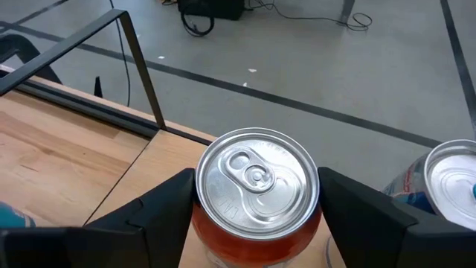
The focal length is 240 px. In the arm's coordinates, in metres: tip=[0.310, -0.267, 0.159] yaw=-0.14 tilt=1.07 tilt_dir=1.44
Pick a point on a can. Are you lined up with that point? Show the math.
Can: at (256, 216)
Where the gripper would land if it went straight down: (259, 175)
Offset right in the picture ≈ -0.002 m
Offset up in the picture ≈ -0.019 m
Picture right, in the arm's axes = (cos(yaw), sin(yaw)) = (cos(-0.14), sin(-0.14)) = (0.990, -0.140)
Picture up, in the arm's axes = (-sin(yaw), cos(yaw)) = (0.140, 0.990)
Move = offset right × picture right + offset up × picture up = -0.002 × (0.990, -0.140) + (-0.019) × (0.140, 0.990) = (-0.005, -0.019) m
Target = tip + move = (0.310, -0.267) + (-0.005, -0.019) = (0.305, -0.286) m
Length of the move = √((-0.005)² + (-0.019)²) = 0.01965 m
Lined up (within 0.02 m)? 0.01965 < 0.02, so yes
